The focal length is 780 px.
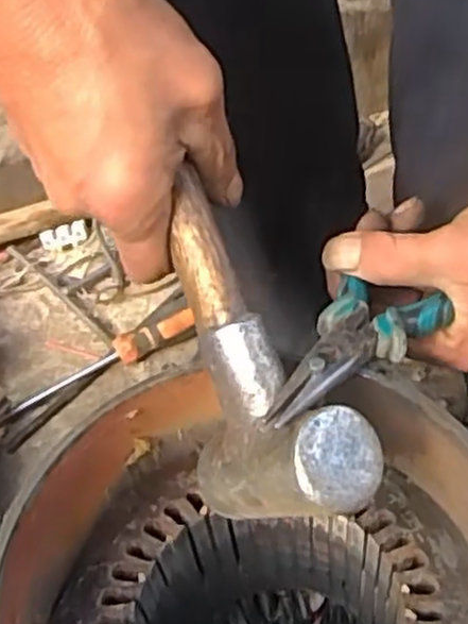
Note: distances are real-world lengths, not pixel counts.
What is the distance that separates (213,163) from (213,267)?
0.145ft

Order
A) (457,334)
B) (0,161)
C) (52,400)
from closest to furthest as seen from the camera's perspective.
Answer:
(457,334)
(52,400)
(0,161)

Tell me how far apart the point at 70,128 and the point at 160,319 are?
408 mm

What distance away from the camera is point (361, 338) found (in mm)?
325

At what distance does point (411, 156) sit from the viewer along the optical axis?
43.2 centimetres

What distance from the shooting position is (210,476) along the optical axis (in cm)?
33.3

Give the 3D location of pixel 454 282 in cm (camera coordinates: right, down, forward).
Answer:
(9.8, -1.3, 34.0)

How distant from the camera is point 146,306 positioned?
0.75 meters

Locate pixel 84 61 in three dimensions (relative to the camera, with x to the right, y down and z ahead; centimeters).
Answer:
(-5.0, -8.5, 27.7)

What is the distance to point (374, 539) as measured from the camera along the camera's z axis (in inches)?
13.34

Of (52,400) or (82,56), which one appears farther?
(52,400)

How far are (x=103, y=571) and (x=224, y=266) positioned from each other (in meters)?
0.15

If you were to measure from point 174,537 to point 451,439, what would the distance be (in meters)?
0.13

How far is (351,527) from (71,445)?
13.1 cm

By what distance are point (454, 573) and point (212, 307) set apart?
0.15 m

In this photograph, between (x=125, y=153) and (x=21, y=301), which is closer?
(x=125, y=153)

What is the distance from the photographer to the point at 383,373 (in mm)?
330

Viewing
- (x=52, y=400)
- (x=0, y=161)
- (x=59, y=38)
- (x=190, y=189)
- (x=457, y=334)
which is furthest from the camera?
(x=0, y=161)

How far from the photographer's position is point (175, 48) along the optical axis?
0.959ft

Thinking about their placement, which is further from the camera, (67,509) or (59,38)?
(67,509)

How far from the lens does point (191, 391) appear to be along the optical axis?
355 mm

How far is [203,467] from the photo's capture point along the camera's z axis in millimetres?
339

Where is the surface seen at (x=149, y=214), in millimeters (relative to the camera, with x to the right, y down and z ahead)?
(-32, -37, 303)
